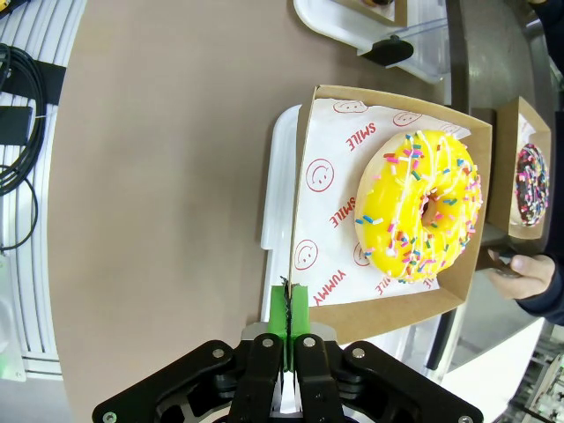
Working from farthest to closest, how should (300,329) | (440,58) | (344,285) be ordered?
1. (440,58)
2. (344,285)
3. (300,329)

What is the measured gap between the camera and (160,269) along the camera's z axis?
352 millimetres

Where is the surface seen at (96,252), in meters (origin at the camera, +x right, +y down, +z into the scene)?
(-0.209, 0.038, 0.315)

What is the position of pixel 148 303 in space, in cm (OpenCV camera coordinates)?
(-16.1, 10.2, 35.1)

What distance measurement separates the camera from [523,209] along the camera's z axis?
0.273m

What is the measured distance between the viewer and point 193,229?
36.3 cm

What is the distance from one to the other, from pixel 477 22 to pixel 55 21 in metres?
0.593

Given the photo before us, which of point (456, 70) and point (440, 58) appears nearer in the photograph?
point (456, 70)

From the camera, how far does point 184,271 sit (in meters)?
0.366

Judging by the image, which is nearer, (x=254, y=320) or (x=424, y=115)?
(x=424, y=115)

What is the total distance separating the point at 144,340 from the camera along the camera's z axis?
35.4cm

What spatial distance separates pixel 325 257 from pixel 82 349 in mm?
330

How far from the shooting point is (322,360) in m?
0.094

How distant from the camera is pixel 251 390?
0.265ft

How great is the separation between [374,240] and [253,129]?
249mm

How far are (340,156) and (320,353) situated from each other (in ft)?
0.406

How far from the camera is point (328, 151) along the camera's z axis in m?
0.184
